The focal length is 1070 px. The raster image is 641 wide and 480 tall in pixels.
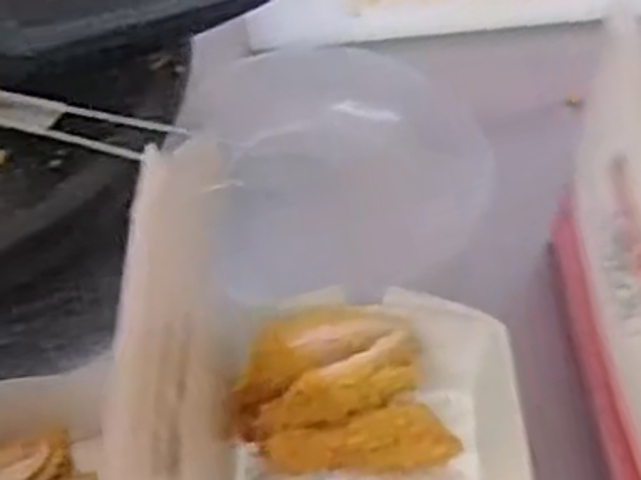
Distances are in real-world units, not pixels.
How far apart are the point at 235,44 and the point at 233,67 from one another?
3.2 cm

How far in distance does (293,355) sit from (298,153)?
0.121 metres

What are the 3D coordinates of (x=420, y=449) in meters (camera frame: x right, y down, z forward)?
(0.040, 0.083, 0.419)

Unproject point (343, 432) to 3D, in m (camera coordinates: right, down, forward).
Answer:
(0.009, 0.075, 0.412)

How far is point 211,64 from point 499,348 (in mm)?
220

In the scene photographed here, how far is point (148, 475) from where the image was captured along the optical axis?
0.327 m

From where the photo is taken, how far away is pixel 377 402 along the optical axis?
1.362 ft

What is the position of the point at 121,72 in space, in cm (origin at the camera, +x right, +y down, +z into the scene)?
(-9.3, -7.8, 50.7)

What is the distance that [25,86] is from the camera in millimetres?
513

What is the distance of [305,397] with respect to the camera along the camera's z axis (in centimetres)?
41.0

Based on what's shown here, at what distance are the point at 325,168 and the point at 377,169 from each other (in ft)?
0.082

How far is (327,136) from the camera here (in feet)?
1.703

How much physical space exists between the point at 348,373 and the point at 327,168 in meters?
0.129

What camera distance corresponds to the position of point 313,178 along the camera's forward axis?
0.504 metres

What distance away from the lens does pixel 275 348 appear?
0.428m

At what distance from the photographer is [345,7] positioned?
1.984 ft

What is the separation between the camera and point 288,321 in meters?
0.435
